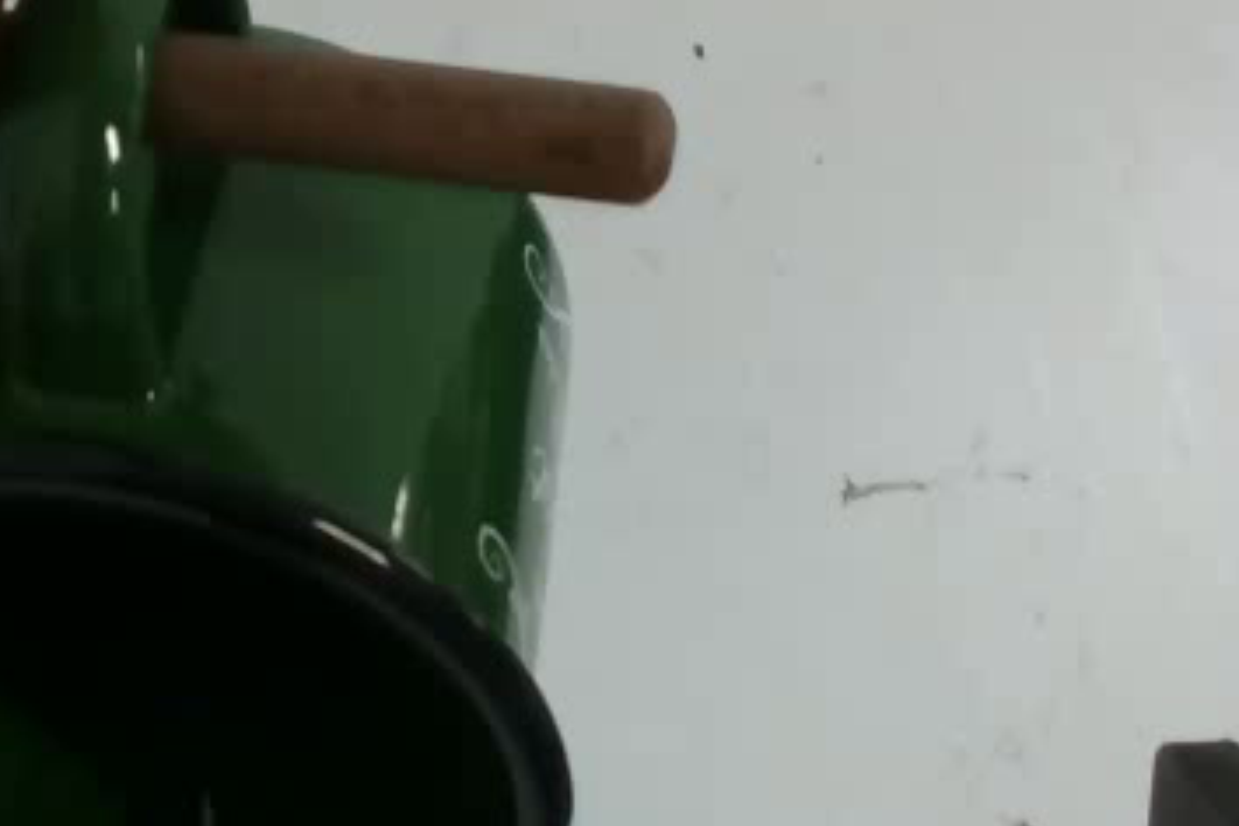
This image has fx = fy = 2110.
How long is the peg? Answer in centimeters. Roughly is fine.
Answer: 4
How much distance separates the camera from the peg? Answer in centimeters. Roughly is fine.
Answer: 18
